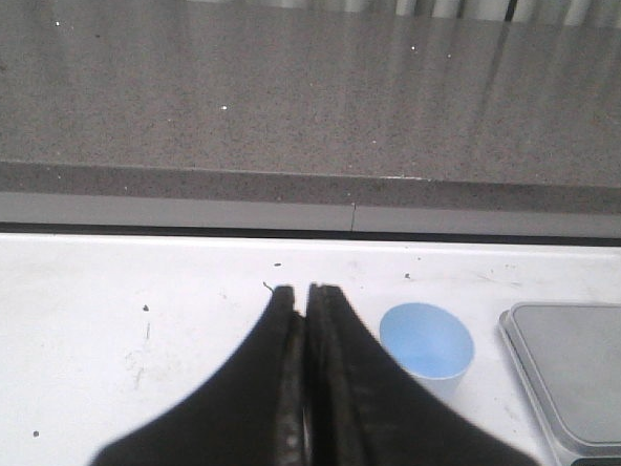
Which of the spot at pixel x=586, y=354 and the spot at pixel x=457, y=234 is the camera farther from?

Probably the spot at pixel x=457, y=234.

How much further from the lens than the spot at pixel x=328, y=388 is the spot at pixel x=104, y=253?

About 491 mm further away.

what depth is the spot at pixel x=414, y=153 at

Estimated at 609 mm.

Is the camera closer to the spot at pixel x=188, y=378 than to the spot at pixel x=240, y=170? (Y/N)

Y

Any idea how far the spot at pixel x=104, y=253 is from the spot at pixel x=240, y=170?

Close to 179 mm.

